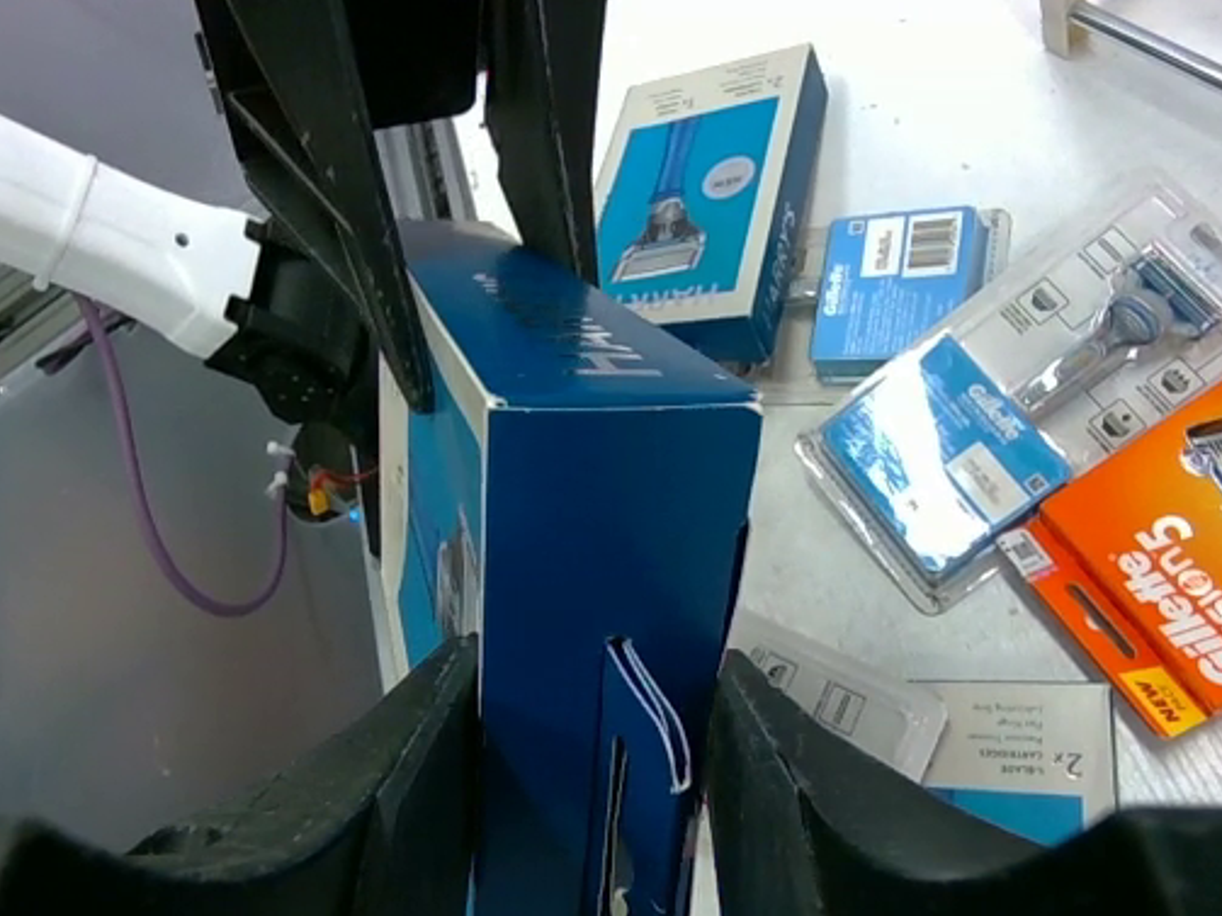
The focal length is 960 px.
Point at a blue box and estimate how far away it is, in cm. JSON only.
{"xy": [902, 270], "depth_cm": 45.3}
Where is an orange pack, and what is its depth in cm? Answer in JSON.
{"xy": [1211, 557], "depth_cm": 35.0}
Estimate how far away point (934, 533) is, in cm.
39.8
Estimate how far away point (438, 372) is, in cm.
17.8
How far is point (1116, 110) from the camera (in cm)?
45.0
